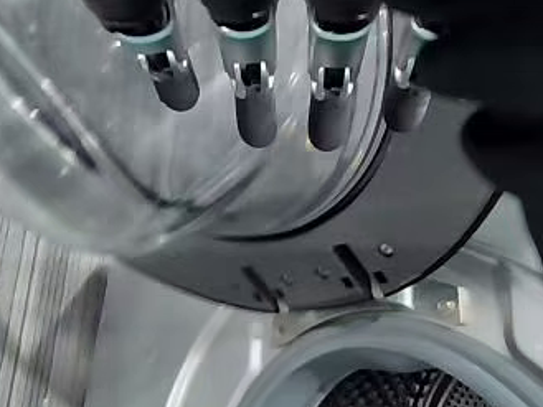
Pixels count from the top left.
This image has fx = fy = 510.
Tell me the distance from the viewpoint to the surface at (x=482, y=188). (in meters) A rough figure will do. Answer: Depth: 0.27 meters.
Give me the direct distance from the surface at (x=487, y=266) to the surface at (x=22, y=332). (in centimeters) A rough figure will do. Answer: It comes to 52 centimeters.
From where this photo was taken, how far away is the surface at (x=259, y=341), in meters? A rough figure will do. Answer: I'd estimate 0.46 meters.
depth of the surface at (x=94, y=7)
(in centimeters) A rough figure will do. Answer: 11 centimeters, roughly.
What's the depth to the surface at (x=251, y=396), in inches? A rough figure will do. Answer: It's roughly 18 inches from the lens.
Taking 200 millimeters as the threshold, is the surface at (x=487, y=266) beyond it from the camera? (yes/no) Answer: Yes
